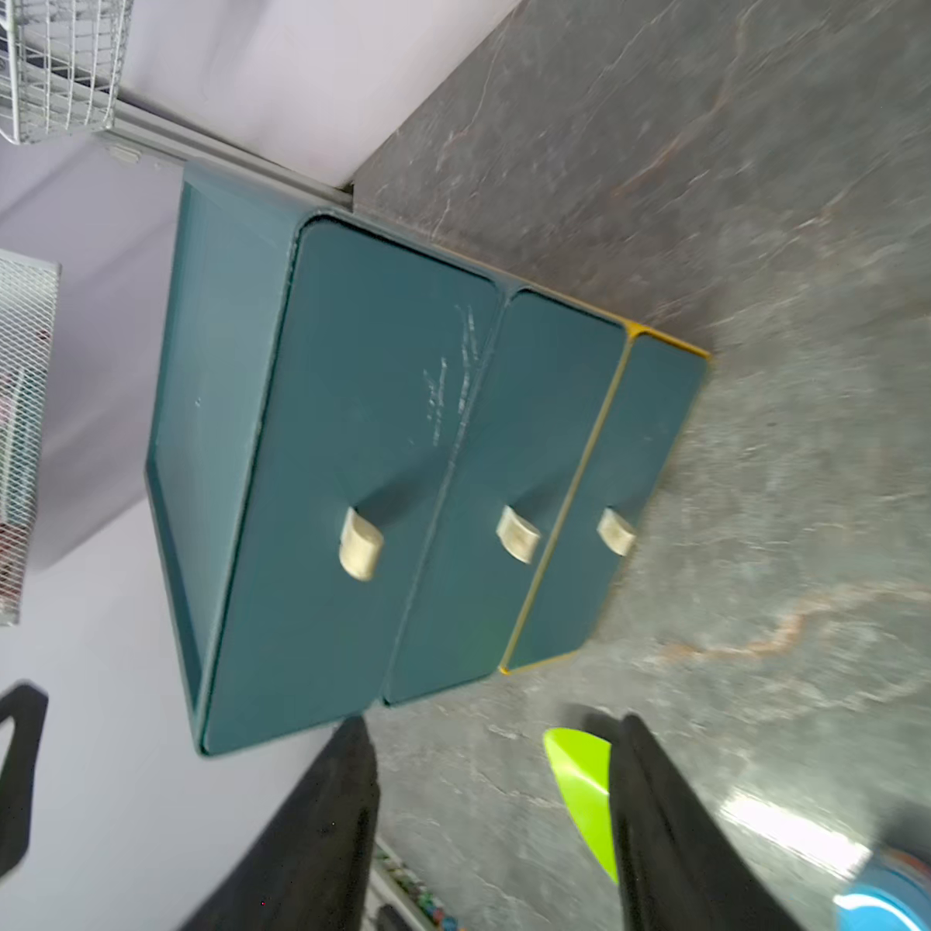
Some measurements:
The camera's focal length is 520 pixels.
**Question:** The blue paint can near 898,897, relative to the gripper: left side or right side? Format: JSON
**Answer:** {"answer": "right"}

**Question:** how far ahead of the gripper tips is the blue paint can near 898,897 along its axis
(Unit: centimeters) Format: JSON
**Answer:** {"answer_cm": 4.1}

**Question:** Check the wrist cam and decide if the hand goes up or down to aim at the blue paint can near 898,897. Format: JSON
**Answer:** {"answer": "down"}

